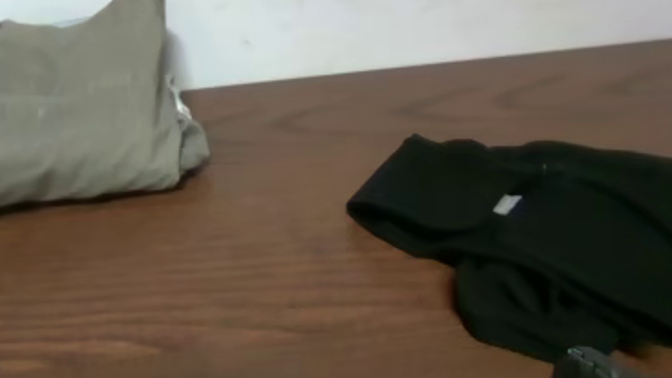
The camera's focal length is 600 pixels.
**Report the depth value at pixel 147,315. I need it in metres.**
Roughly 0.341 metres.

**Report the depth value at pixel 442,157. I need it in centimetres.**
It's roughly 39.8 centimetres from the lens.

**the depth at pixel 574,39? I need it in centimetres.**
65.2 centimetres or so.

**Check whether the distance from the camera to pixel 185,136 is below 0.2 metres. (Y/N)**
N

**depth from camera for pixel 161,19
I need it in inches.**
About 18.5 inches.

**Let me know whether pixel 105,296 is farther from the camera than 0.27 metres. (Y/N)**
Y

